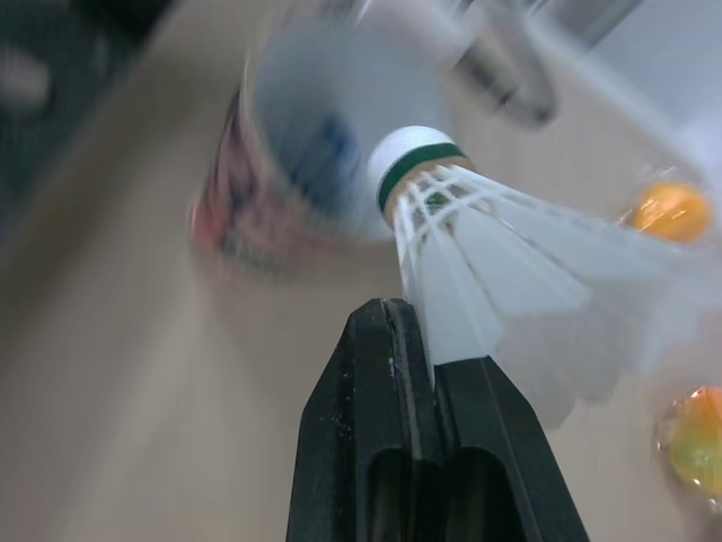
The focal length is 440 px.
Question: Along the viewing direction, how far away is the surface at <45, 49>?
[A] 47 centimetres
[B] 91 centimetres
[C] 25 centimetres
Answer: [B]

Question: Tell me the depth offset from the surface at <457, 392> to the surface at <228, 287>.
[A] 24 centimetres
[B] 17 centimetres
Answer: [B]

Question: Which is nearer in depth, the surface at <505, 211> or the surface at <237, 288>?
[A] the surface at <237, 288>
[B] the surface at <505, 211>
Answer: [B]

Question: Depth estimate for the surface at <508, 419>, please.
[A] 6 centimetres
[B] 4 centimetres
Answer: [A]

Question: Report the point-to-point distance between the surface at <237, 288> and the surface at <457, 392>.
[A] 19 centimetres
[B] 12 centimetres
Answer: [A]

Question: How far off is the surface at <209, 320> from whoever took this picture?
[A] 157 centimetres
[B] 81 centimetres
[C] 42 centimetres
[D] 22 centimetres
Answer: [D]

